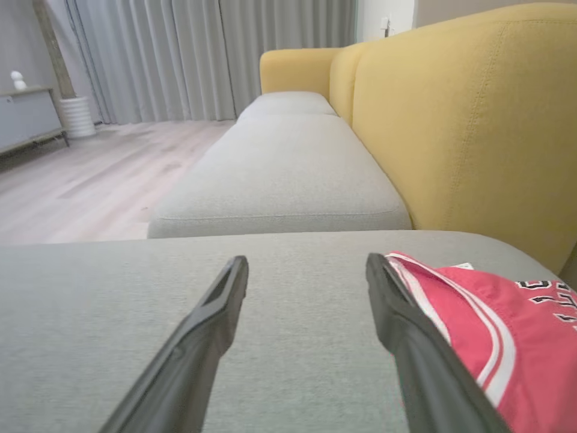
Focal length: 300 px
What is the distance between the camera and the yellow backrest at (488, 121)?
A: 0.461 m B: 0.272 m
A
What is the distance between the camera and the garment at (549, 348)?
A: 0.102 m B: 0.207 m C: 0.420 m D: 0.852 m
B
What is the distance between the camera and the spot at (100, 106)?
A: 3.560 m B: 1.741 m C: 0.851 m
A
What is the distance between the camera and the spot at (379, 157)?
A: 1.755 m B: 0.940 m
B
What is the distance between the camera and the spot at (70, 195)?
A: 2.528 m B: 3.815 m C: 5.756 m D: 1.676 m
D
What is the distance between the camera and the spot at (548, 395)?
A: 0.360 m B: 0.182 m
B
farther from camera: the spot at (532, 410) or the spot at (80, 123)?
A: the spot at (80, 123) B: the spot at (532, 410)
A
